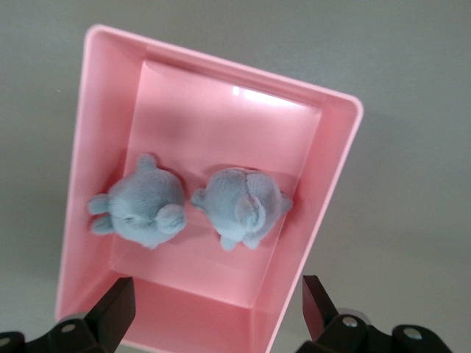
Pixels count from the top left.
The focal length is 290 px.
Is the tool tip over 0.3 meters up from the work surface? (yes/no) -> No
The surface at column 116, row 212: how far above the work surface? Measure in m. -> ~0.066 meters
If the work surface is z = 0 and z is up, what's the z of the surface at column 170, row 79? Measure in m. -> ~0.000 meters
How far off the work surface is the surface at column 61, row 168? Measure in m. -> ~0.000 meters
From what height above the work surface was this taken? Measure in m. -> ~0.346 meters
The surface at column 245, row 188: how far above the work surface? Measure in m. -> ~0.066 meters
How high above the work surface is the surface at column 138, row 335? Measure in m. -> ~0.086 meters
